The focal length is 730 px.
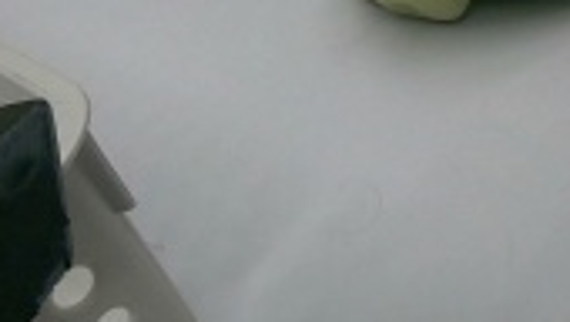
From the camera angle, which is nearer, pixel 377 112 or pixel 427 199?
pixel 427 199

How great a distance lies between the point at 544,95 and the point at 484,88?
0.060 ft

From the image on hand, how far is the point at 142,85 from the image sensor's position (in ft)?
0.89

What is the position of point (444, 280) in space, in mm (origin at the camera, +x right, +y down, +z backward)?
(38, 29, -171)

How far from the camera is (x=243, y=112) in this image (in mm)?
242

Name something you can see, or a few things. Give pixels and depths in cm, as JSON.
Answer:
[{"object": "basket", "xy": [129, 313], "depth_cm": 15.2}]

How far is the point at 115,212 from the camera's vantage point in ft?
0.46

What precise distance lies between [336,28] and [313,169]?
6.7cm

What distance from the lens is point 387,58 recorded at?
236mm

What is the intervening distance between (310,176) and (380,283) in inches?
1.78

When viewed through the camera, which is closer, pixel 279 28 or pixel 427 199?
pixel 427 199

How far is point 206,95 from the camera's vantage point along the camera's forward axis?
254 millimetres

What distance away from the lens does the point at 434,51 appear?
0.23 metres

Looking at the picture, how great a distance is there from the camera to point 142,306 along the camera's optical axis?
0.15 m

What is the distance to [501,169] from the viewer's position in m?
0.19

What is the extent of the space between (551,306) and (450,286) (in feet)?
0.08

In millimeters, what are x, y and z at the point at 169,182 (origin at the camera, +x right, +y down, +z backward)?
(-35, 7, -229)

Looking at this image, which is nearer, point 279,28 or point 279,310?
point 279,310
